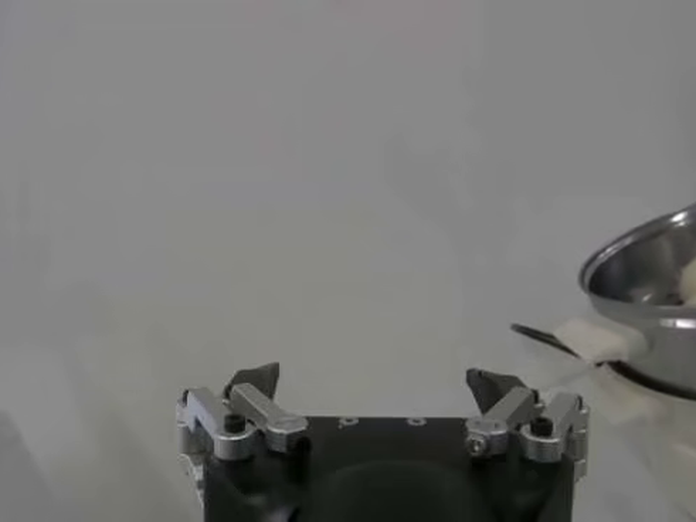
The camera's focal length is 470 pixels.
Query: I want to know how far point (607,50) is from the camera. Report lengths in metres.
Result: 0.624
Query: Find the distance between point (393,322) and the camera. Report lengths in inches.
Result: 27.4
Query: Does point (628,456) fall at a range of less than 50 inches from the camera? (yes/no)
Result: yes
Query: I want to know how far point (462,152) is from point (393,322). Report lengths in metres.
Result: 0.264
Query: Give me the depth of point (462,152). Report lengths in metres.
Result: 0.653
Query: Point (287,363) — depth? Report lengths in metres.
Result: 0.715
